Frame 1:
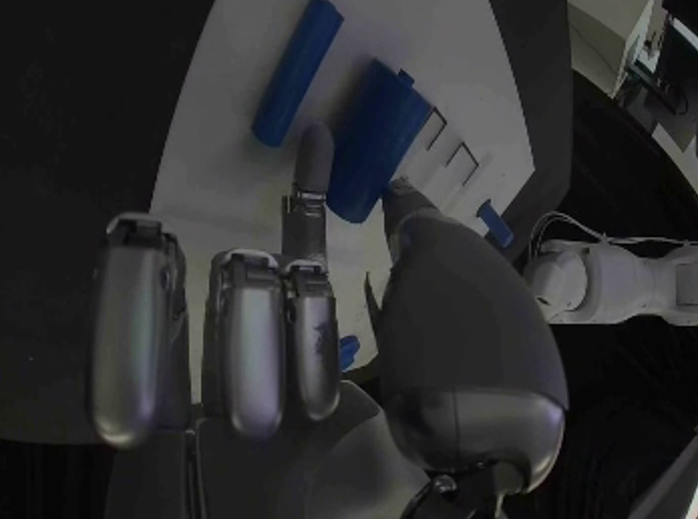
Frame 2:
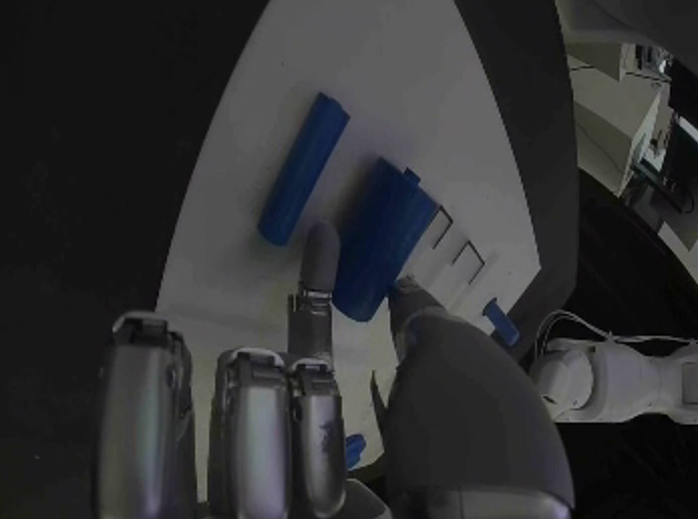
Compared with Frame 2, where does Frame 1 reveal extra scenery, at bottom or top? bottom
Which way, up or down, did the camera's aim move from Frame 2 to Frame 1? down
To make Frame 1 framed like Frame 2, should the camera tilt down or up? up
